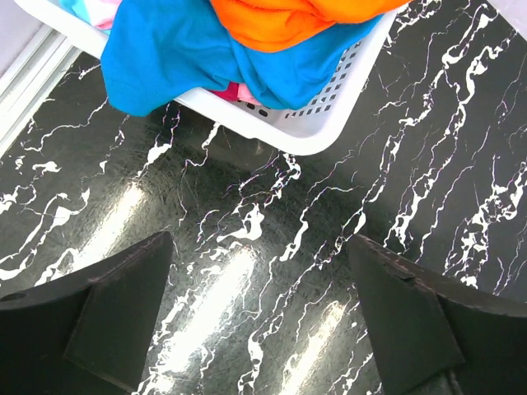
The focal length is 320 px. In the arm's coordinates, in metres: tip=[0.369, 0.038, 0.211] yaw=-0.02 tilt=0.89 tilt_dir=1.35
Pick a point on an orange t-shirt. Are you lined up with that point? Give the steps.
Orange t-shirt: at (264, 25)
Going straight down, the gripper lands at: (218, 218)
Error right in the picture ≈ 0.017 m
Error up in the picture ≈ 0.140 m
Picture right, in the arm's axes = (cos(yaw), sin(yaw)) = (cos(-0.02), sin(-0.02)) = (1.000, -0.020)
Picture up, in the arm's axes = (-sin(yaw), cos(yaw)) = (0.020, 1.000)
Move = error right × picture right + error up × picture up = 0.017 × (1.000, -0.020) + 0.140 × (0.020, 1.000) = (0.020, 0.140) m
Goal = tip + move = (0.369, 0.038) + (0.020, 0.140) = (0.389, 0.178) m
Distance to move = √(0.020² + 0.140²) = 0.141 m
Lined up (within 0.02 m)? 0.141 ≥ 0.02, so no
